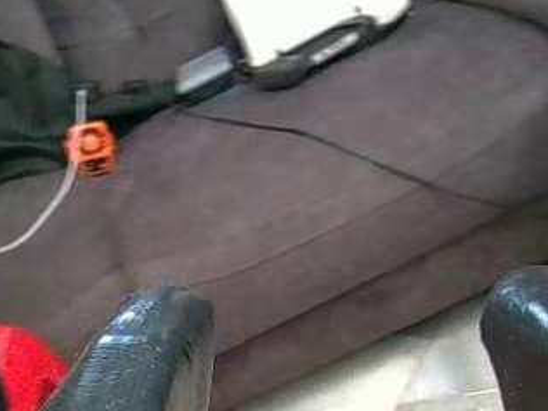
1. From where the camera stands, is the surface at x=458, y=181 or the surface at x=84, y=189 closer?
the surface at x=458, y=181
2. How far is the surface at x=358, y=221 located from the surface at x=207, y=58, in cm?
around 41.7 cm
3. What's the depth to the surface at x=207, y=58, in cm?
around 116.8 cm
